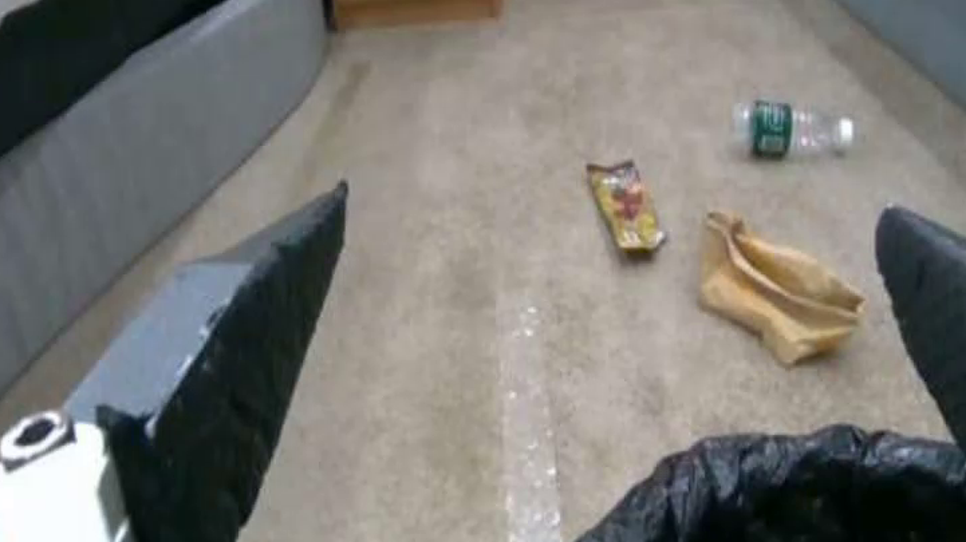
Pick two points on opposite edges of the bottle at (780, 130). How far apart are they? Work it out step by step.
Physical span ≈ 17.6 cm
Edge pixels: (733, 125), (852, 140)
Apparent span = √((852 - 733)² + (140 - 125)²) = 120 px
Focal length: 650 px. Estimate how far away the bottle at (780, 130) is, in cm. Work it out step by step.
Depth = focal length · physical span / apparent span = 650 · 17.6 / 120 = 95.3 cm
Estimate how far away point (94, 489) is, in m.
0.072
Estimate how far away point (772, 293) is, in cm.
68.7
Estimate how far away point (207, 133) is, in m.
0.974
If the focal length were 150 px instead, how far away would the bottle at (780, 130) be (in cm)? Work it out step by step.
Depth = focal length · physical span / apparent span = 150 · 17.6 / 120 = 22.0 cm
